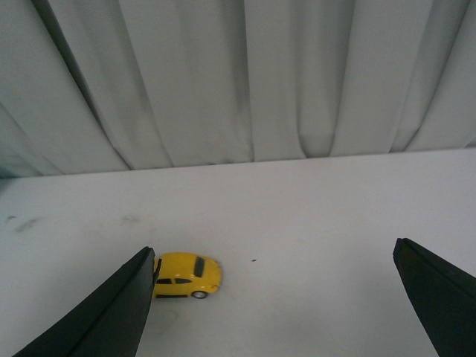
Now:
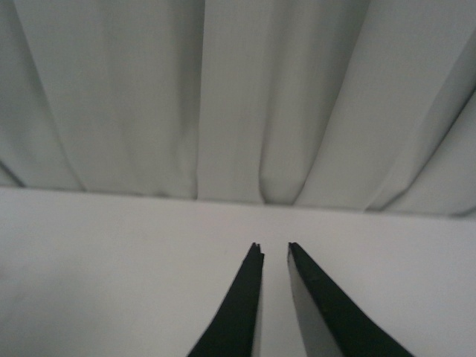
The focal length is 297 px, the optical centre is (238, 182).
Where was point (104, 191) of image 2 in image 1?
[187, 164]
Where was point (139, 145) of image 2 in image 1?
[210, 124]
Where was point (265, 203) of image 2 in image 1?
[306, 157]
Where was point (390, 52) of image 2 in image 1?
[375, 28]
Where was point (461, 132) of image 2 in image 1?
[451, 73]
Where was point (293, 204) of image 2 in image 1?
[329, 154]
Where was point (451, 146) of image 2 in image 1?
[446, 86]
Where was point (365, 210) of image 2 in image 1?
[389, 151]
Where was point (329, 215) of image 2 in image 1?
[359, 159]
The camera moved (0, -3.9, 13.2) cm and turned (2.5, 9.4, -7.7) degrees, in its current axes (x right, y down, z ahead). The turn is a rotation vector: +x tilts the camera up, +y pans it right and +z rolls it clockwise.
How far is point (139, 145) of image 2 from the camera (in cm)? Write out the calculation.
Same point in image 1: (210, 124)
Lens distortion: small
With the camera's turn undone = (210, 124) rotated by (-2.5, -9.4, 7.7) degrees = (168, 129)
Shift in x = 168 − 139 = 29 px
Pixels from centre = 168 − 238 = -70 px
Depth = (focal length × move right − pixels from centre × move ahead) / shift = (297 × 0 − (-70) × 13.2) / 29 = (0 − (-924)) / 29 = 924 / 29 = 31.9 cm
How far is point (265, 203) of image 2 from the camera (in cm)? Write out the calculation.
Same point in image 1: (306, 157)
Lens distortion: small
With the camera's turn undone = (306, 157) rotated by (-2.5, -9.4, 7.7) degrees = (258, 176)
Shift in y = 176 − 203 = -27 px
Pixels from centre = 176 − 182 = -6 px
Depth = (focal length × move down − pixels from centre × move ahead) / shift = (297 × (-3.9) − (-6) × 13.2) / (-27) = (-1158.3 − (-79.2)) / (-27) = -1079.1 / (-27) = 40.0 cm
